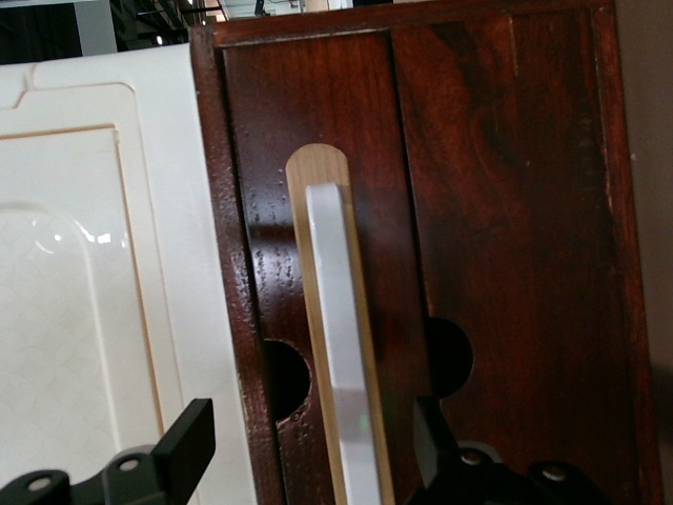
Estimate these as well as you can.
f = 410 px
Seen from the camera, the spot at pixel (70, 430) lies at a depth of 198 mm.
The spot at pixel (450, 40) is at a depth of 187 mm.
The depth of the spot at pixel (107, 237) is 192 mm.
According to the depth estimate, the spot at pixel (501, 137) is 191 mm from the camera.
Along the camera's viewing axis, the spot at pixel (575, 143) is 191 mm out.
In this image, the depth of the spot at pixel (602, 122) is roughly 191 mm.
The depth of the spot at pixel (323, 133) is 190 mm.
